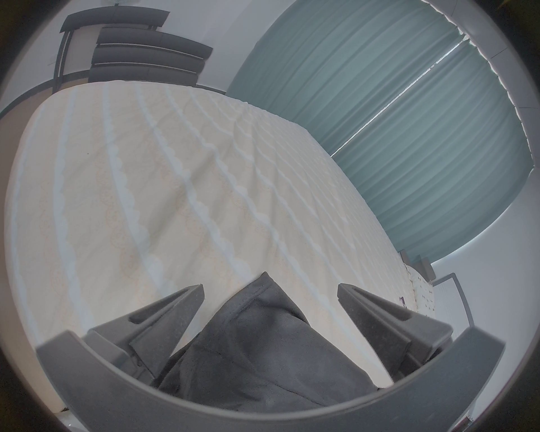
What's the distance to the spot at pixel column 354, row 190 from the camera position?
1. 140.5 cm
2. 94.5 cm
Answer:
2.
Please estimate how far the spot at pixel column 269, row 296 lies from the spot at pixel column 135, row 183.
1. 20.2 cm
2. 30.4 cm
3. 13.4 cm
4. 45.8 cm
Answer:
1.
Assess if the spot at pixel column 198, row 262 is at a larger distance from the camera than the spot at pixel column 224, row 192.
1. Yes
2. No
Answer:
2.
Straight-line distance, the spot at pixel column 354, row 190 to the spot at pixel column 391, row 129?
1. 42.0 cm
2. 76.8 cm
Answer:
2.
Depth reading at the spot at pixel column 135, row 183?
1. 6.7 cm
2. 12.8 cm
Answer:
2.
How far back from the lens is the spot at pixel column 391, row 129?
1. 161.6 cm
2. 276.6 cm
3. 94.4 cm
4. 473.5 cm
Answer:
3.
